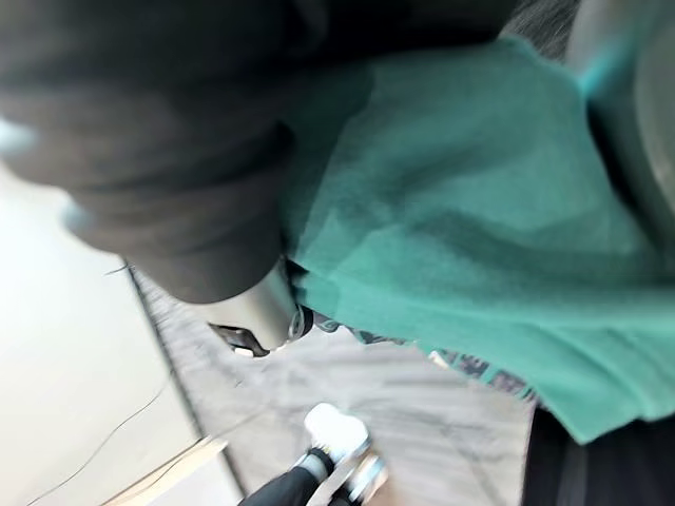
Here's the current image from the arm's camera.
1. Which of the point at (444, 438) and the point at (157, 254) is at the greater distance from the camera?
the point at (444, 438)
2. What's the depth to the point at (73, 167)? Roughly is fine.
roughly 6 cm
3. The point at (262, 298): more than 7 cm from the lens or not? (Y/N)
Y
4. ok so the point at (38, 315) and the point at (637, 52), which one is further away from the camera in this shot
the point at (38, 315)
